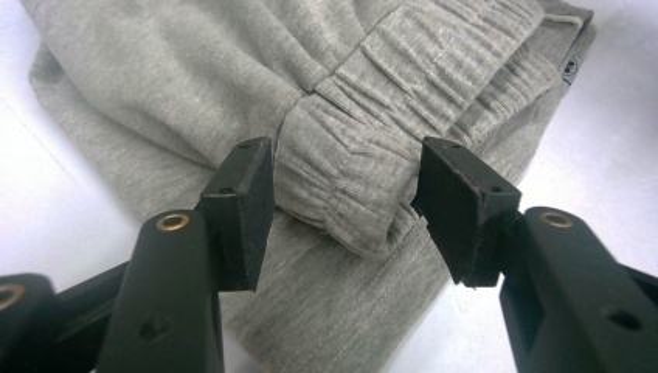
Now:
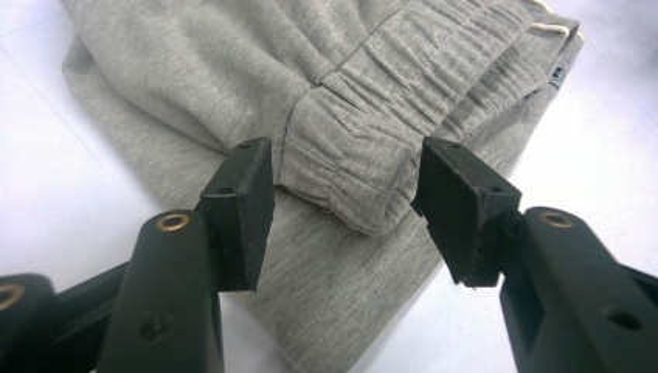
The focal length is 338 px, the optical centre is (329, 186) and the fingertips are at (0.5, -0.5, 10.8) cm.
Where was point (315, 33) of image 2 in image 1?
[307, 34]
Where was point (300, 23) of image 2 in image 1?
[289, 23]
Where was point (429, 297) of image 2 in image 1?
[435, 319]
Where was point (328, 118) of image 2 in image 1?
[321, 132]
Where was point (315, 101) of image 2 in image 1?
[307, 113]
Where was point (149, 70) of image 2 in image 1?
[123, 80]
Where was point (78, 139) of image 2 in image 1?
[50, 155]
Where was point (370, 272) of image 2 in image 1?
[371, 297]
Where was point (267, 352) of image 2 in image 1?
out of view
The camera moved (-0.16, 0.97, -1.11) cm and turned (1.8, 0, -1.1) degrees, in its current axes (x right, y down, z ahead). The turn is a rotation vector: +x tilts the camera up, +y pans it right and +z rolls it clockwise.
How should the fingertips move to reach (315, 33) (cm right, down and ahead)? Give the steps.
Match in image 1: (307, 34)
Lens distortion: small
Without the rotation = (307, 34) rotated by (-1.8, 0, 1.1) degrees = (310, 46)
Shift in y = 46 - 33 = 13 px
Pixels from centre = 46 - 186 = -140 px
Depth = (focal length * move down - pixels from centre * move ahead) / shift = (338 * 0.97 - (-140) * (-1.11)) / 13 = (327.86 - 155.4) / 13 = 172.46 / 13 = 13.3 cm
Right of the camera = (x - centre x) * depth / focal length = (315 - 329) * 13.3 / 338 = -0.6 cm
Down from the camera = (y - centre y) * depth / focal length = (33 - 186) * 13.3 / 338 = -6.0 cm
Offset = (right, down, depth) - fingertips = (-0.6, -6.0, 13.3) - (0.5, -0.5, 10.8) = (-1.1, -5.5, 2.5) cm
Would the fingertips close on that exact spot? no
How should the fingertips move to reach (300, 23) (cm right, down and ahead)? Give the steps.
Match in image 1: (289, 23)
Lens distortion: small
Without the rotation = (289, 23) rotated by (-1.8, 0, 1.1) degrees = (293, 35)
Shift in y = 35 - 23 = 12 px
Pixels from centre = 35 - 186 = -151 px
Depth = (focal length * move down - pixels from centre * move ahead) / shift = (338 * 0.97 - (-151) * (-1.11)) / 12 = (327.86 - 167.61) / 12 = 160.25 / 12 = 13.4 cm
Right of the camera = (x - centre x) * depth / focal length = (300 - 329) * 13.4 / 338 = -1.1 cm
Down from the camera = (y - centre y) * depth / focal length = (23 - 186) * 13.4 / 338 = -6.5 cm
Offset = (right, down, depth) - fingertips = (-1.1, -6.5, 13.4) - (0.5, -0.5, 10.8) = (-1.6, -6.0, 2.6) cm
Would the fingertips close on that exact spot? no
